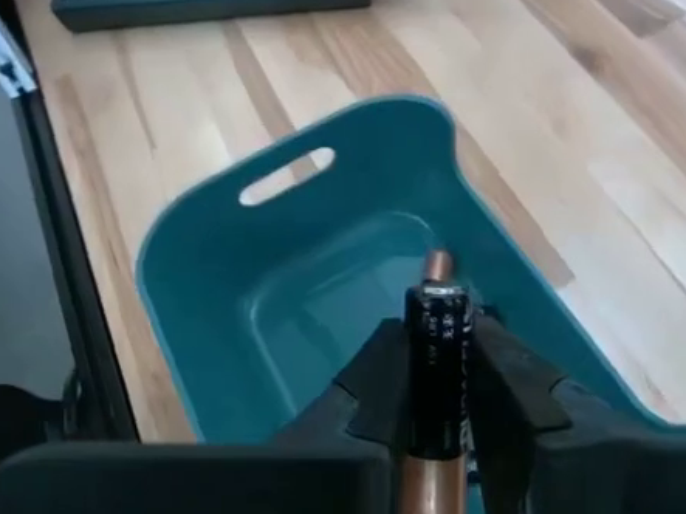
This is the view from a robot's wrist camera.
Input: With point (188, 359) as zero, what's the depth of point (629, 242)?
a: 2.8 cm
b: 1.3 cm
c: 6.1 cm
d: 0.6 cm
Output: c
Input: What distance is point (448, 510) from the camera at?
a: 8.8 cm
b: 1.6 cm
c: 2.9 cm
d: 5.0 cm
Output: a
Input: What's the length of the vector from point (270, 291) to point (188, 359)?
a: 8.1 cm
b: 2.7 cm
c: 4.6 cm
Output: a
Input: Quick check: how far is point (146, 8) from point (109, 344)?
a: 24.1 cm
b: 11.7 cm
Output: a
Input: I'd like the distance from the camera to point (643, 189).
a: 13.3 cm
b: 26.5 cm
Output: b
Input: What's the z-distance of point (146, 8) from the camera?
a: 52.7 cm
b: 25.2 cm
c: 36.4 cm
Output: c
